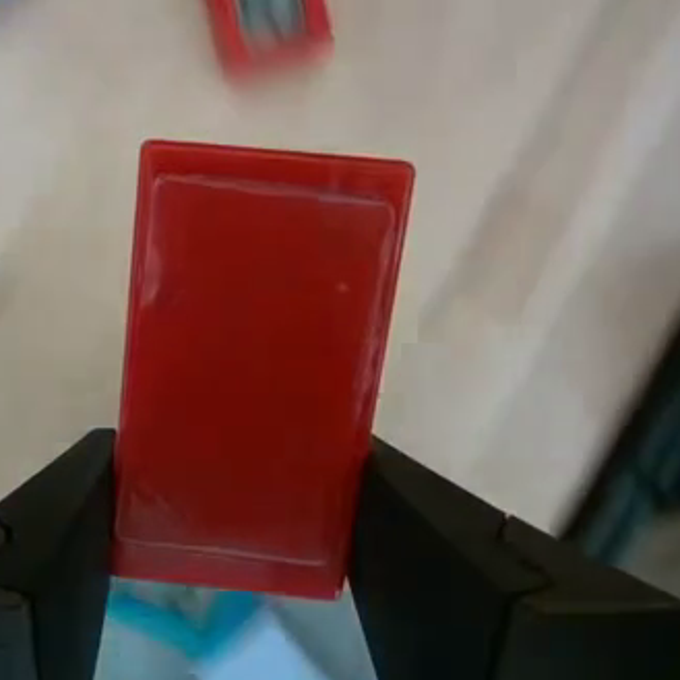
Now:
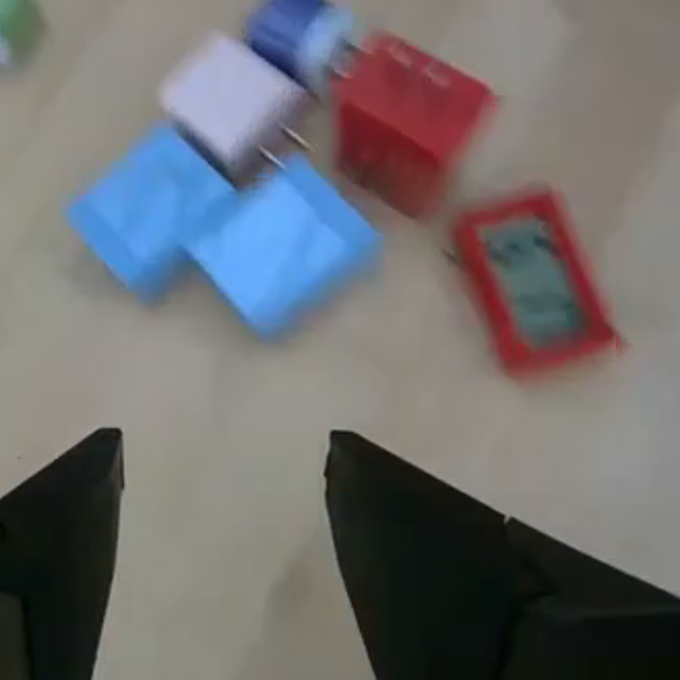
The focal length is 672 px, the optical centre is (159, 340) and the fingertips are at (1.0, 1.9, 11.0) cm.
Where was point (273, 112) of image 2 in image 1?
out of view
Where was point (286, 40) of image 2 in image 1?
out of view
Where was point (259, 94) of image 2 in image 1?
out of view
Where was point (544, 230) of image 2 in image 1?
out of view
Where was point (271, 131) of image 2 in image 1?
out of view
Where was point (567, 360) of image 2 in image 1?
[285, 61]
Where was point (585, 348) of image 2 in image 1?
[302, 46]
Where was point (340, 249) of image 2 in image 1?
out of view
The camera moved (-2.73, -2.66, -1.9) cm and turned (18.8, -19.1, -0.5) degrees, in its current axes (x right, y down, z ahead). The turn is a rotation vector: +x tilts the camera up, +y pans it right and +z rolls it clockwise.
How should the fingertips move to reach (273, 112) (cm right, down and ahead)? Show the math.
In image 1: out of view, so can't triangulate
Depth by eye ≈ 25.8 cm
Right of the camera = (x − centre x) × depth ÷ focal length = (273 − 159) × 25.8 ÷ 672 = 4.4 cm
Down from the camera = (y − centre y) × depth ÷ focal length = (112 − 340) × 25.8 ÷ 672 = -8.8 cm
From the fingertips = (right, down, depth) − fingertips = (4.4, -8.8, 25.8) − (1.0, 1.9, 11.0) = (3.4, -10.7, 14.8) cm
If I closed now, would that point be between the fingertips? no
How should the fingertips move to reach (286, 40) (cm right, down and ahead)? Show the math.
In image 1: out of view, so can't triangulate
Depth by eye ≈ 25.4 cm
Right of the camera ≈ 4.8 cm
Down from the camera ≈ -11.5 cm
From the fingertips = (right, down, depth) − fingertips = (4.8, -11.5, 25.4) − (1.0, 1.9, 11.0) = (3.8, -13.4, 14.4) cm
If I closed now, would that point be between the fingertips? no
